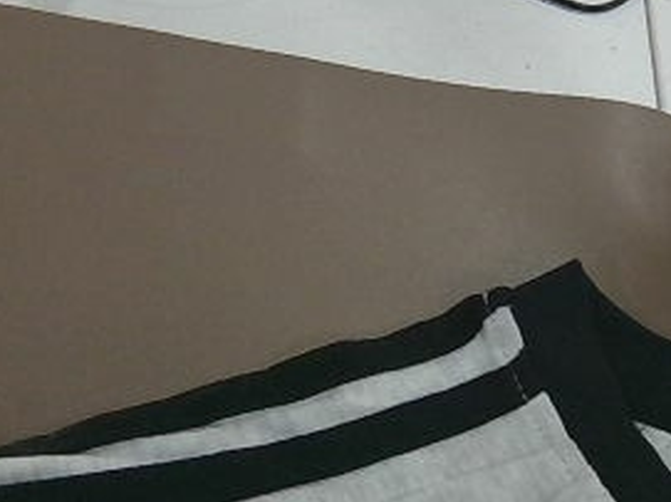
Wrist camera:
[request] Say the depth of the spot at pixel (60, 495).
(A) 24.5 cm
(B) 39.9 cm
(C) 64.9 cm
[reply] (A)
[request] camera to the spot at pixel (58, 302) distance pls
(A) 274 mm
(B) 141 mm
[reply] (A)
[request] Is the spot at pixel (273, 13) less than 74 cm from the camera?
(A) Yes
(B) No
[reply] (A)
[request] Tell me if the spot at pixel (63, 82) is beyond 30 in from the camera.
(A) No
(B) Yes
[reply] (A)
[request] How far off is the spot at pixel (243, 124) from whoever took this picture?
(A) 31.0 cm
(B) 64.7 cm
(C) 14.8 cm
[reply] (A)
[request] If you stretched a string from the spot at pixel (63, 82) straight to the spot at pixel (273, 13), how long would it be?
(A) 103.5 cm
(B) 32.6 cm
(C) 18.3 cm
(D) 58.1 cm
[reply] (C)
